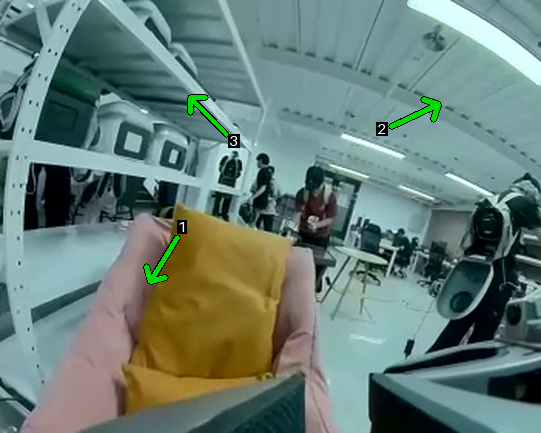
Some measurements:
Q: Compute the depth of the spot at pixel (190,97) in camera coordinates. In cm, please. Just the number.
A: 126
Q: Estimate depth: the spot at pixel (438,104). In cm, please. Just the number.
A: 242
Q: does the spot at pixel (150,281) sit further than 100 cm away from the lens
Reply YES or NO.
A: NO
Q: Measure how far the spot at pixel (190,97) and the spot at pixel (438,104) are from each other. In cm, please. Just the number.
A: 289
